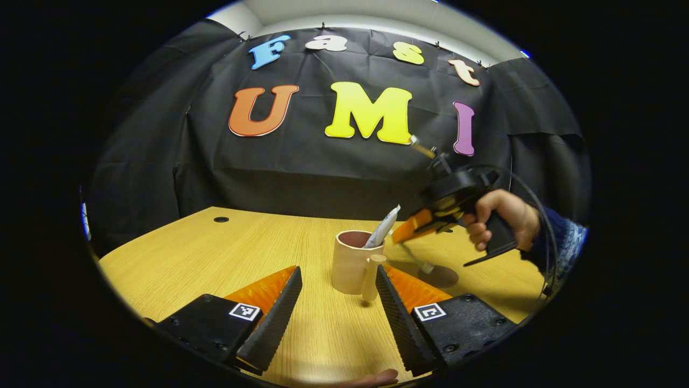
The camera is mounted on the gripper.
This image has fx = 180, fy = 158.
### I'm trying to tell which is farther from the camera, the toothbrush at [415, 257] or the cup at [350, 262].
the toothbrush

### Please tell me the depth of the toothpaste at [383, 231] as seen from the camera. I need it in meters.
0.214 meters

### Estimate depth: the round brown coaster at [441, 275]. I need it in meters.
0.268 meters

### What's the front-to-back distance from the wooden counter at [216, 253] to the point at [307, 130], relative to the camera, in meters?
0.323 meters

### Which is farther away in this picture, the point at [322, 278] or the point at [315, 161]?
the point at [315, 161]

